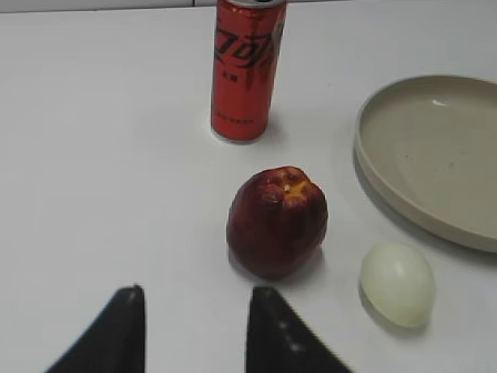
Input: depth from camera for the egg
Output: 0.335m
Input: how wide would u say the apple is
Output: 0.074m
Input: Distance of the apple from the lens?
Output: 0.336m
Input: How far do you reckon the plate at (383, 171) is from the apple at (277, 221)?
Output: 0.152m
